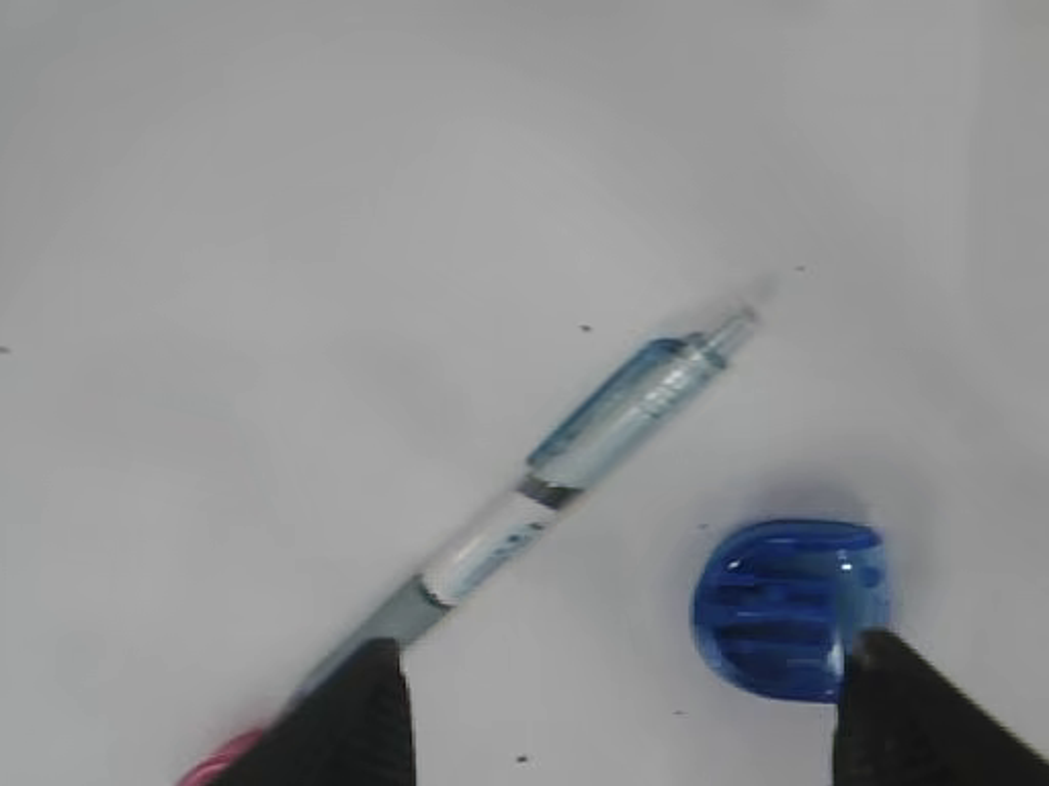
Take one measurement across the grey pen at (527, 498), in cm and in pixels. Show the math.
True span ≈ 11.9 cm
Opposite edges: (373, 638), (749, 299)
Span in pixels = √((749 − 373)² + (638 − 299)²) = 506 px
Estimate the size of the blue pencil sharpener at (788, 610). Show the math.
True span ≈ 4.2 cm
Opposite edges: (693, 610), (890, 610)
Span in pixels = 890 − 693 = 197 px
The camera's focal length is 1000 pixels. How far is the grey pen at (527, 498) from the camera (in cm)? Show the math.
Depth = focal length × true span ÷ span in pixels = 1000 × 11.9 ÷ 506 = 23.5 cm
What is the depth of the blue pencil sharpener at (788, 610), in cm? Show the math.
Depth = focal length × true span ÷ span in pixels = 1000 × 4.2 ÷ 197 = 21.3 cm
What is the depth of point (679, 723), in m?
0.237
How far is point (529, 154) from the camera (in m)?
0.231
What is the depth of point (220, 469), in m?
0.253
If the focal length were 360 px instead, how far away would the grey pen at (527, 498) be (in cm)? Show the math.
Depth = focal length × true span ÷ span in pixels = 360 × 11.9 ÷ 506 = 8.5 cm
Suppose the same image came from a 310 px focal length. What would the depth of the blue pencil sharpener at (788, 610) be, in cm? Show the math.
Depth = focal length × true span ÷ span in pixels = 310 × 4.2 ÷ 197 = 6.6 cm
